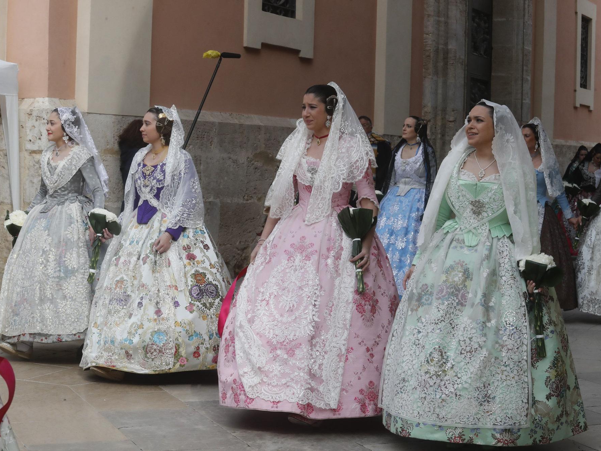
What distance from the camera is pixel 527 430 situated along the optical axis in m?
4.02

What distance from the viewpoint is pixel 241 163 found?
965 centimetres

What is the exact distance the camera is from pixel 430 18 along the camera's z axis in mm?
12438

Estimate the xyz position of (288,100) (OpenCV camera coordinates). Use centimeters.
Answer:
(-15, -151, 1034)

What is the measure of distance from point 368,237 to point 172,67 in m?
4.90

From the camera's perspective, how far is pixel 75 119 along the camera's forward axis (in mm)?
6511

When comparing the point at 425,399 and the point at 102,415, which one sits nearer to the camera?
the point at 425,399

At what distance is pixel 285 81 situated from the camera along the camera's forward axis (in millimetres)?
10260

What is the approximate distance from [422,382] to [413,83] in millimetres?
8744

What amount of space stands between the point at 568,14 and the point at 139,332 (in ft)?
43.1

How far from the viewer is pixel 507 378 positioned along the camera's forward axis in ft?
13.3

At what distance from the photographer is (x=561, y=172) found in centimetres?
1596

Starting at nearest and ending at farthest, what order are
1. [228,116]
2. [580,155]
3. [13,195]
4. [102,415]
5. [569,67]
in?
[102,415] < [13,195] < [228,116] < [580,155] < [569,67]

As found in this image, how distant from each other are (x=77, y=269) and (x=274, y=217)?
5.74 feet

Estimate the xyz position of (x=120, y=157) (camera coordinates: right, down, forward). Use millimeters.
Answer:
(-1742, -659, 8312)

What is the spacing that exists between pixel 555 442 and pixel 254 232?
19.0ft

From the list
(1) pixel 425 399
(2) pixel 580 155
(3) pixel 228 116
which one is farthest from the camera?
(2) pixel 580 155

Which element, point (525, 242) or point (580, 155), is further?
point (580, 155)

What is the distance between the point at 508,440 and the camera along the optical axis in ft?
13.1

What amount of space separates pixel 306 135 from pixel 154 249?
1.32 meters

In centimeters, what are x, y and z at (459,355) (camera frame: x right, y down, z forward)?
(76, 62, 410)

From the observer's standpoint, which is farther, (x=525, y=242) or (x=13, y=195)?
(x=13, y=195)

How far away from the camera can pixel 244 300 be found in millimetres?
4874
